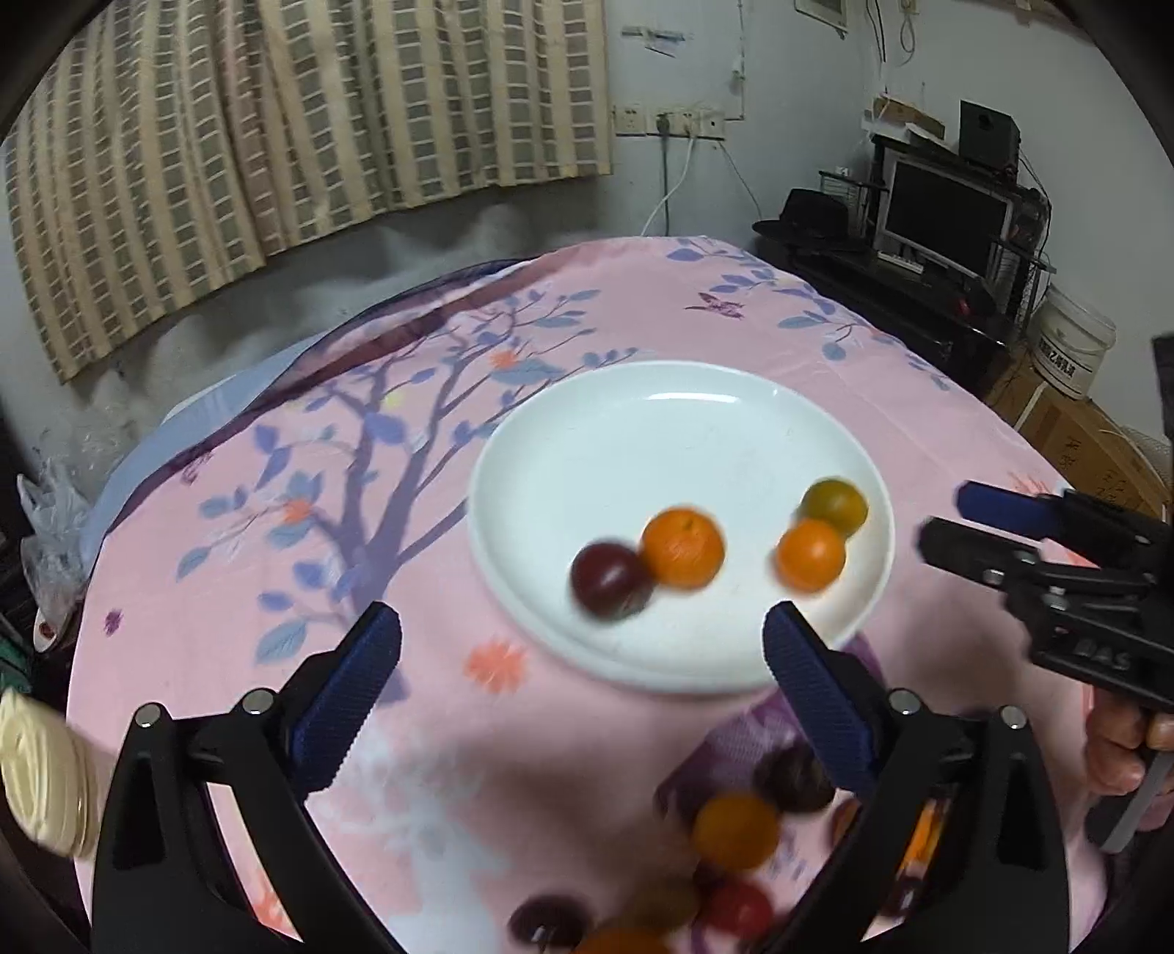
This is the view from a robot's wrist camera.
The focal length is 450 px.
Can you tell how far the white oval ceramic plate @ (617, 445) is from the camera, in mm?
319 millimetres.
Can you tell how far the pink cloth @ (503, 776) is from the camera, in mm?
173 millimetres.
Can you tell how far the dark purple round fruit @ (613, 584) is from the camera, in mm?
202 millimetres.
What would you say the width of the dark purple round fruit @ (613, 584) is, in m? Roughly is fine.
0.04 metres.
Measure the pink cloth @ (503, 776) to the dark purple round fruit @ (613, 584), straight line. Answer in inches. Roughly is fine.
4 inches.
